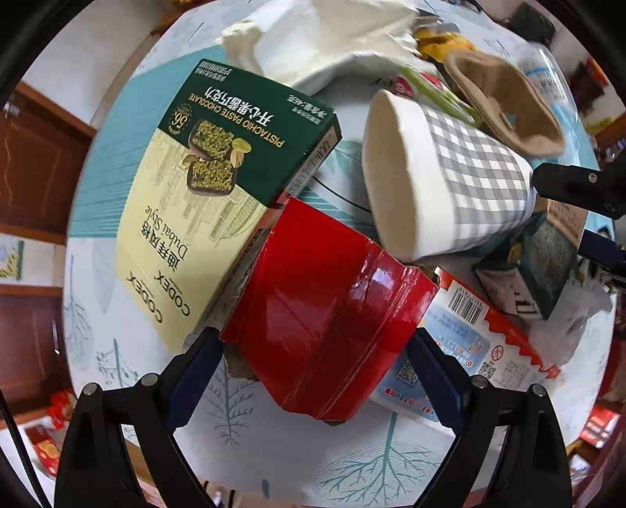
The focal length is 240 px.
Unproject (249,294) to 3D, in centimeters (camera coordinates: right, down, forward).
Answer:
(-2.6, 1.2, 9.9)

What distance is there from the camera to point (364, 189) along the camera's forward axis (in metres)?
0.121

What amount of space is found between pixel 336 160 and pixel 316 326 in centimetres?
8.9

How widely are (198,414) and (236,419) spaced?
2.7 cm

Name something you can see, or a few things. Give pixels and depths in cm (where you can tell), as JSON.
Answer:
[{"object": "glossy red box", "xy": [329, 313], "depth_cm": 8.4}, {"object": "flat printed package", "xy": [470, 344], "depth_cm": 10.8}, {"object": "tree-print tablecloth", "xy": [372, 461], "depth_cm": 10.6}, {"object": "checked paper cup", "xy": [462, 176]}]

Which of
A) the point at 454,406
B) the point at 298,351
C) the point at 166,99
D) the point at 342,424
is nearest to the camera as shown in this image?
the point at 454,406

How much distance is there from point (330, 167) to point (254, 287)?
0.250 ft

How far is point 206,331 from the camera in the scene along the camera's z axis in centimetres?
10.1

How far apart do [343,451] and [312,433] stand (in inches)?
0.90

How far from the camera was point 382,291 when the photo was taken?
3.17 inches

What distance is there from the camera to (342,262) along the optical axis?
8.3 centimetres

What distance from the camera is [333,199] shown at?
0.123 metres

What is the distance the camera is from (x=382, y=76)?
12.3cm

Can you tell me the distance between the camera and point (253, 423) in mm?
116

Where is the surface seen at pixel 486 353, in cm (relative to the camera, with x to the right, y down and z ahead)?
(10.2, 5.2, 10.6)

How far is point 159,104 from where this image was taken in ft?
0.475

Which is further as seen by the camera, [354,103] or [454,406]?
[354,103]

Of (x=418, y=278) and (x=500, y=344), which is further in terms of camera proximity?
(x=500, y=344)
